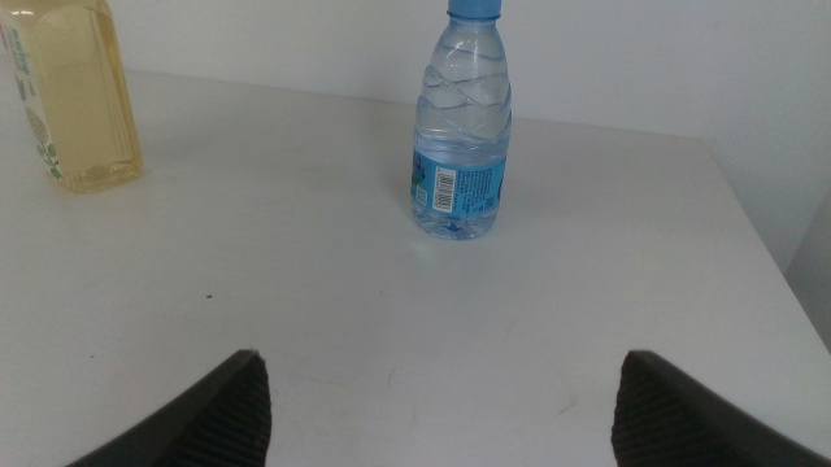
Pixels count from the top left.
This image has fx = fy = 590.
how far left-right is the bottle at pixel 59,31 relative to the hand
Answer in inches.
9.3 to the left
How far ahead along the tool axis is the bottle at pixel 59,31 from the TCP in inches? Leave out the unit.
11.7
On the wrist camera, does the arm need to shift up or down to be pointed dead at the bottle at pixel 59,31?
up
